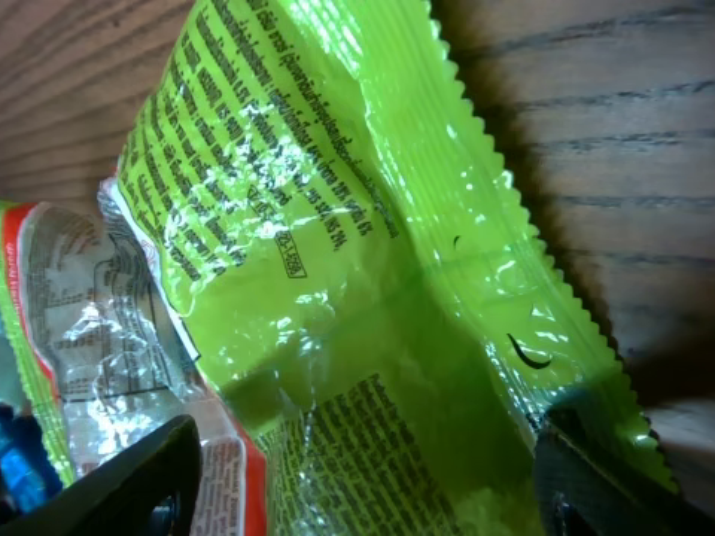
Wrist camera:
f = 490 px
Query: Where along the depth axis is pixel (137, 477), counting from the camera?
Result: 2.8 in
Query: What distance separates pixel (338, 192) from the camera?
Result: 3.4 in
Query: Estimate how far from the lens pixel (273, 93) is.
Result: 3.3 in
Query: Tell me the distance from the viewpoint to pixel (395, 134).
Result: 3.3 in
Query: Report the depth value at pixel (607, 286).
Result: 3.1 in
